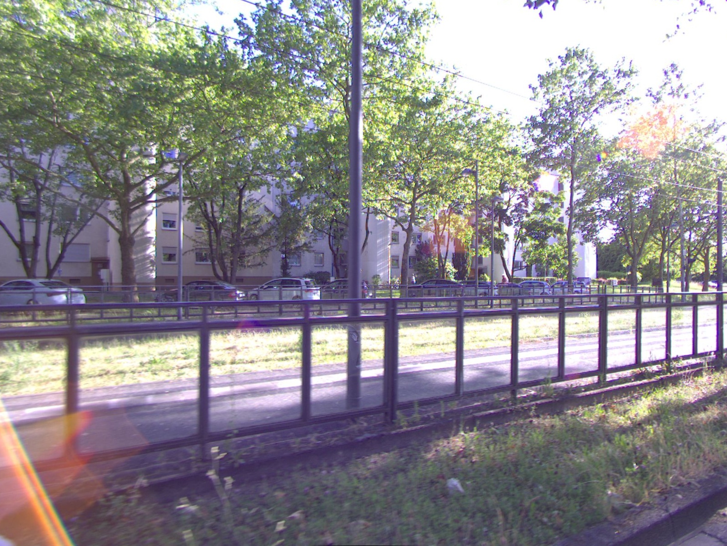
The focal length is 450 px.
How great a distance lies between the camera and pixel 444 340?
995 centimetres

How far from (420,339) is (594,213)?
124 ft

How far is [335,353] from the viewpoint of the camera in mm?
8077

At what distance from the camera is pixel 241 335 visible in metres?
10.8

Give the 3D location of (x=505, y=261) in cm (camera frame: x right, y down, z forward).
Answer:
(1887, -145, 5921)

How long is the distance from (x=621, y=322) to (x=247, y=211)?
3160cm

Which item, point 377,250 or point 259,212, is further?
point 377,250

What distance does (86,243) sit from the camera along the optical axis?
34857 mm

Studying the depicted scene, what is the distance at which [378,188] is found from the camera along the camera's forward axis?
1217 inches

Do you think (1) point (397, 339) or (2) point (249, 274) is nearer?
(1) point (397, 339)

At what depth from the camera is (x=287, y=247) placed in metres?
40.7

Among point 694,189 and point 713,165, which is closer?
point 713,165

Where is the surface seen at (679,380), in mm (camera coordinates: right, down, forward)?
(3803, 1238, 5354)

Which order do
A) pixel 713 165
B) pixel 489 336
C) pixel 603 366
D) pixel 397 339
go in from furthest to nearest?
pixel 713 165, pixel 489 336, pixel 603 366, pixel 397 339

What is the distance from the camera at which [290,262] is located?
148 ft

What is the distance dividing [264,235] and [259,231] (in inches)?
245

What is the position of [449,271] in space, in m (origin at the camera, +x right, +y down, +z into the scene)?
(9.95, -0.18, 51.68)

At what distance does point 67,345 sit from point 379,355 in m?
6.40

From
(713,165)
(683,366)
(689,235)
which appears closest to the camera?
(683,366)

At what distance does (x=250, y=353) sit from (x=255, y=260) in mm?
35851

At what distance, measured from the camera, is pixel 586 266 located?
234ft

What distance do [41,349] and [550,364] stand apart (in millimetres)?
8956

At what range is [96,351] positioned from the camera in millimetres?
8433
